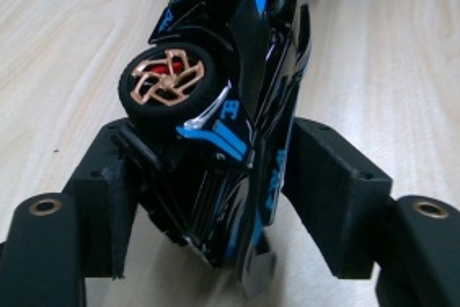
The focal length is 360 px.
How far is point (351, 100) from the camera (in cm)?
15.0
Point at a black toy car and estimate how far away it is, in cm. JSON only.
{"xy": [207, 87], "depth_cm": 7.1}
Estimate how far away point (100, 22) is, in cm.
18.6
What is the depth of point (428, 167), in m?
0.132
